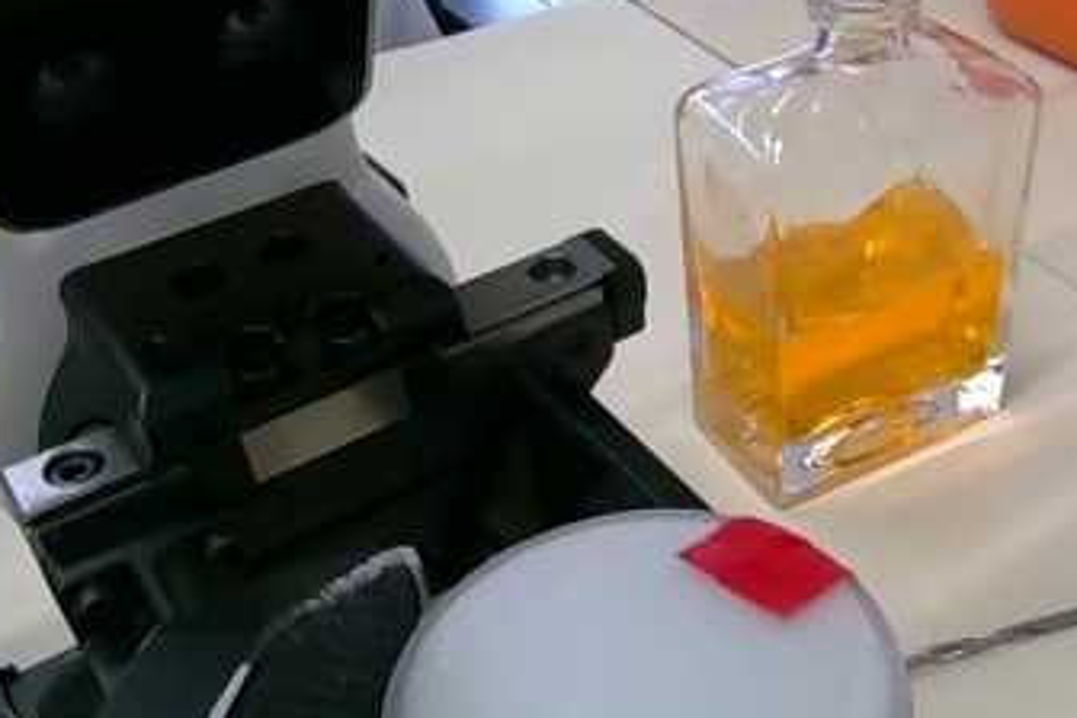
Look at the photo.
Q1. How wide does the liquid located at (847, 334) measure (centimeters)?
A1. 9.9

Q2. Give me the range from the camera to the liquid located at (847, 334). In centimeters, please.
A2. 36.8

